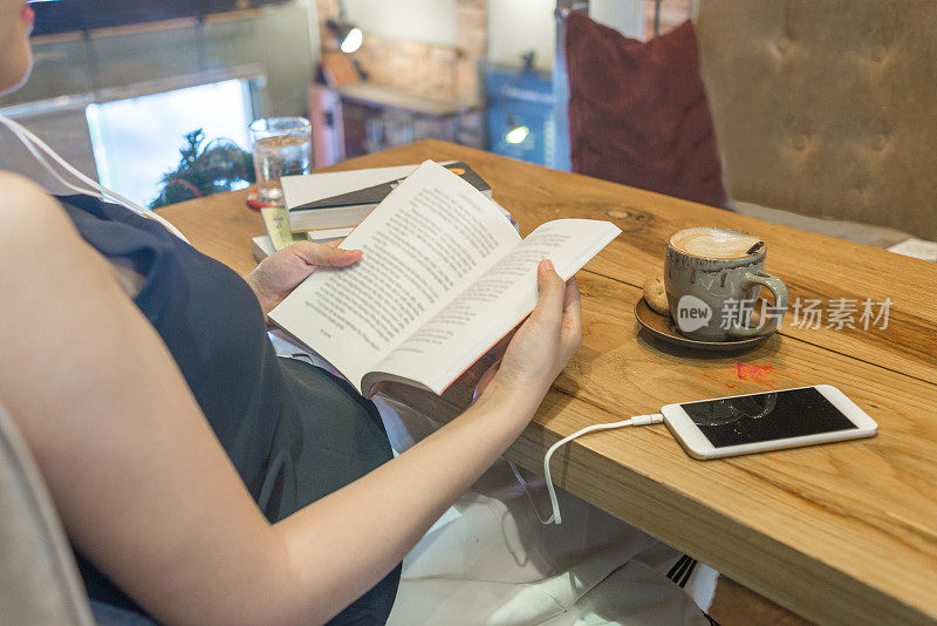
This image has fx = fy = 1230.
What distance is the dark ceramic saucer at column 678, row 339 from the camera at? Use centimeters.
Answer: 89.6 centimeters
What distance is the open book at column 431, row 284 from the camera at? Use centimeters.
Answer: 90.1 centimeters
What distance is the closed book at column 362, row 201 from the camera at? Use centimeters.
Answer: 109.4 centimeters
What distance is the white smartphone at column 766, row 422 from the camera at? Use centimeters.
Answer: 80.6 centimeters
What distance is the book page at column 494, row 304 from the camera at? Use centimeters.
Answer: 84.7 centimeters
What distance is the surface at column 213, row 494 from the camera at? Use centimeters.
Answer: 64.9 centimeters
